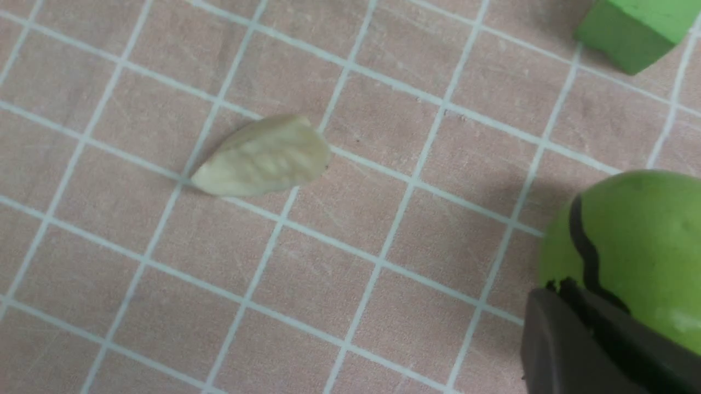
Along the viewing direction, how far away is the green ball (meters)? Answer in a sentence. The range from the camera to the green ball is 0.155 metres.
